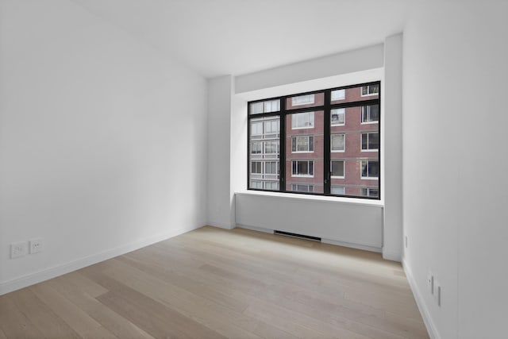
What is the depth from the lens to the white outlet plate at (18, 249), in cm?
187.7
